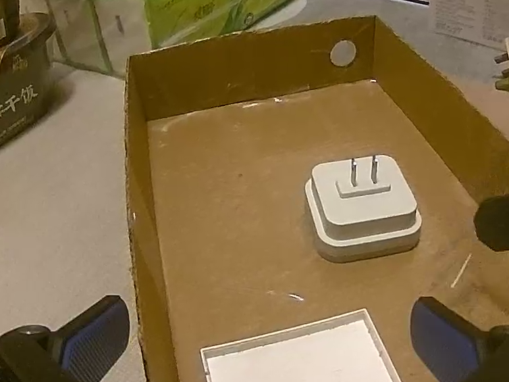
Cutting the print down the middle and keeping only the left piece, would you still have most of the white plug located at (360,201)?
no
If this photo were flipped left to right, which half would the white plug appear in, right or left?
left
